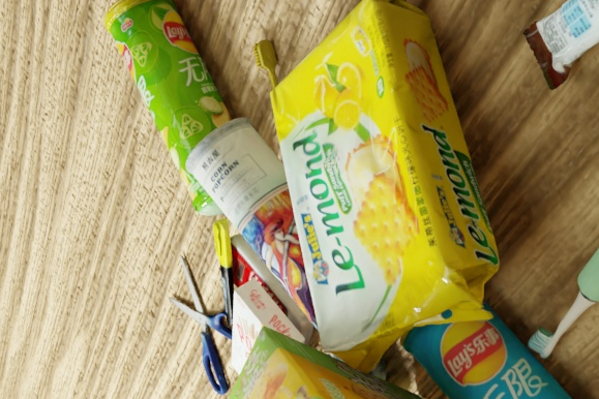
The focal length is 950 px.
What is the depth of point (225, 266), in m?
0.965
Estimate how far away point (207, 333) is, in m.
1.084
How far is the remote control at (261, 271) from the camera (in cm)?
95.5
